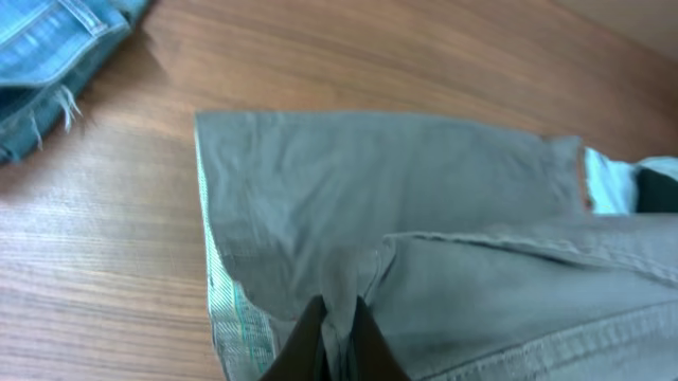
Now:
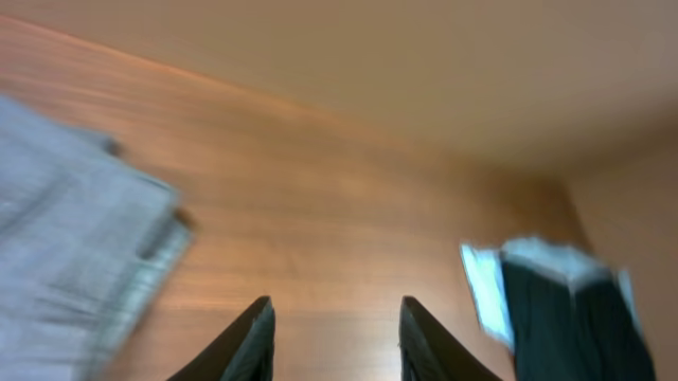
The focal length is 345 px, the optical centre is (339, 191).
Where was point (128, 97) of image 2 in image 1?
out of view
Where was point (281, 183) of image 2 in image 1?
[358, 24]
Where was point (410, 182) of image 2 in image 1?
[527, 57]
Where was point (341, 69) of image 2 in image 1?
out of view
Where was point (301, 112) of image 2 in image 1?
out of view
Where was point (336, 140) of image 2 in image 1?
out of view
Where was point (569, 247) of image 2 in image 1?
out of view
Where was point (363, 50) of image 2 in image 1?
out of view
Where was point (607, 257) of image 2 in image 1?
out of view
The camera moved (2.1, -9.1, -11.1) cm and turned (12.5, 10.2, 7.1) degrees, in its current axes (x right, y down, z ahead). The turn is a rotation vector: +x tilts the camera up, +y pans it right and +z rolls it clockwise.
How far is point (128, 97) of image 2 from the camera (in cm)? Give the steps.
Match in image 1: out of view, so can't triangulate
Depth ≈ 49.5 cm
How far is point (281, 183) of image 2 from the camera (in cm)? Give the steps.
Match in image 1: (358, 24)
Lens distortion: small
With the camera's turn undone = (358, 24) rotated by (-12.5, -10.2, -7.1) degrees = (282, 111)
Shift in y = 111 − 183 = -72 px
Pixels from centre = 111 − 191 = -80 px
Depth = (focal length × move down − pixels from centre × move ahead) ÷ shift = (345 × (-9.1) − (-80) × (-11.1)) ÷ (-72) = (-3139.5 − 888) ÷ (-72) = -4027.5 ÷ (-72) = 55.9 cm
